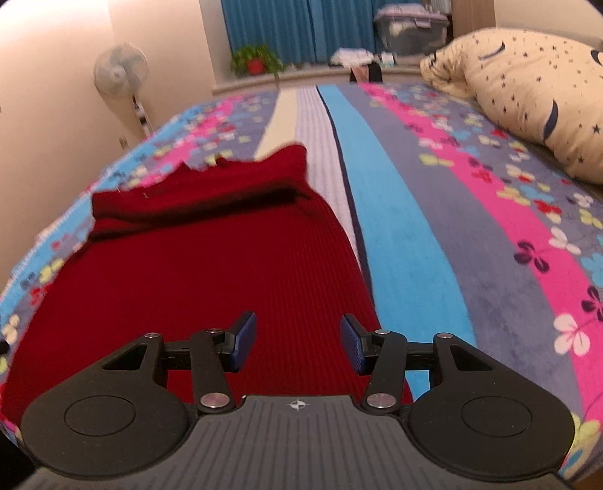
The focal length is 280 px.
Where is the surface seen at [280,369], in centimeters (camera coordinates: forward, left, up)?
(23.3, 1.6, -10.2)

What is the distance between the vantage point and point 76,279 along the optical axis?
0.36 m

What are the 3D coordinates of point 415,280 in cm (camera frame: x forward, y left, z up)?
(29.9, -13.0, -3.3)

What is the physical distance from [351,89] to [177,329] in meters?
1.41

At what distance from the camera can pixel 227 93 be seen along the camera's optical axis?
190.5cm

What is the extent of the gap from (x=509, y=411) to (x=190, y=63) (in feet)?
7.81

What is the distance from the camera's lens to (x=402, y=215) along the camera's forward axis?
15.61 inches

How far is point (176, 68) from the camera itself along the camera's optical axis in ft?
5.54

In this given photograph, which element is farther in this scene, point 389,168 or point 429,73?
point 429,73

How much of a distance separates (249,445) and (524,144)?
0.98m

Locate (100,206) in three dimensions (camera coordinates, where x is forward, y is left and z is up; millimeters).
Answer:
(446, 387, 89)

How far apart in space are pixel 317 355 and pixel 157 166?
745 millimetres

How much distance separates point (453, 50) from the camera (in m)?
0.93

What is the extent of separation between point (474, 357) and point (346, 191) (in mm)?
415

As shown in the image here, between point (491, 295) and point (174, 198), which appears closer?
point (491, 295)

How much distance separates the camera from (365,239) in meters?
0.36

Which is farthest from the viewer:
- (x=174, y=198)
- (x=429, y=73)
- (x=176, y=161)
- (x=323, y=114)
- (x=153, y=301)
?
(x=429, y=73)

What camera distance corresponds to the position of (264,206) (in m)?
0.43

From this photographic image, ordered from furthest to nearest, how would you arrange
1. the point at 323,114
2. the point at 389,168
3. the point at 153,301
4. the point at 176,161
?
1. the point at 323,114
2. the point at 176,161
3. the point at 389,168
4. the point at 153,301

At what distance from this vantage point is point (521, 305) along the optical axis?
0.809ft

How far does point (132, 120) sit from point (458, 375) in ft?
8.22

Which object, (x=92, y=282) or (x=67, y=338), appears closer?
(x=67, y=338)

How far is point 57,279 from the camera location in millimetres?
356
